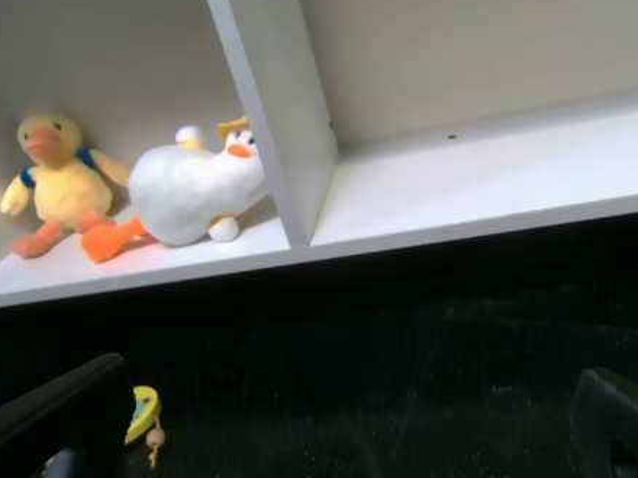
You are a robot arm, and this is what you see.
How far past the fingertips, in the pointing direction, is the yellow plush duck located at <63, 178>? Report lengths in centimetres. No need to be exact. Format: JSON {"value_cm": 32}
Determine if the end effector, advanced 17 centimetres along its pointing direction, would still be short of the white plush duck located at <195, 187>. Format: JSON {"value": true}
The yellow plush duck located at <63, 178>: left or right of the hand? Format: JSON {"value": "left"}
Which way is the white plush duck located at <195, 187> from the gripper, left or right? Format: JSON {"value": "left"}
